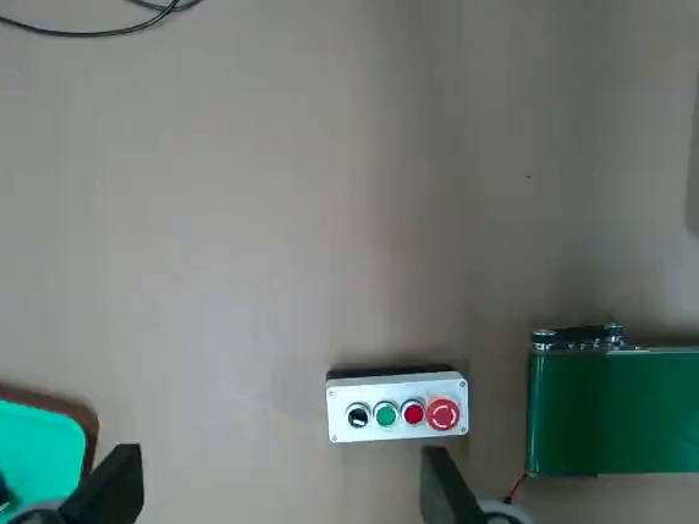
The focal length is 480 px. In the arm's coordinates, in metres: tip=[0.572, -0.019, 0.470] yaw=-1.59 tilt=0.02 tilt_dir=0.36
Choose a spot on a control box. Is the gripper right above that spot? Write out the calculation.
Control box: at (407, 406)
Going straight down, the gripper lands at: (312, 299)
Offset right in the image ≈ 0.113 m
Offset up in the image ≈ -0.120 m
Image right, in the arm's axes = (cos(yaw), sin(yaw)) = (cos(-1.59), sin(-1.59)) = (-0.019, -1.000)
Image up, in the arm's axes = (-sin(yaw), cos(yaw)) = (1.000, -0.019)
Move = offset right × image right + offset up × image up = 0.113 × (-0.019, -1.000) + (-0.120) × (1.000, -0.019) = (-0.122, -0.111) m
Target = tip + move = (0.572, -0.019) + (-0.122, -0.111) = (0.450, -0.130) m
Length of the move = √((-0.122)² + (-0.111)²) = 0.165 m
Lined up (within 0.02 m)? 0.165 ≥ 0.02, so no
